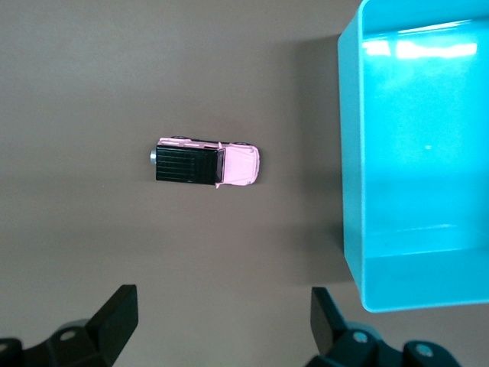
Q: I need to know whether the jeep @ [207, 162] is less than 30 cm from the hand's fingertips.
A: Yes.
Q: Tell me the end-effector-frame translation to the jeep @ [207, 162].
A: 3.0 cm left; 6.5 cm up; 16.9 cm forward.
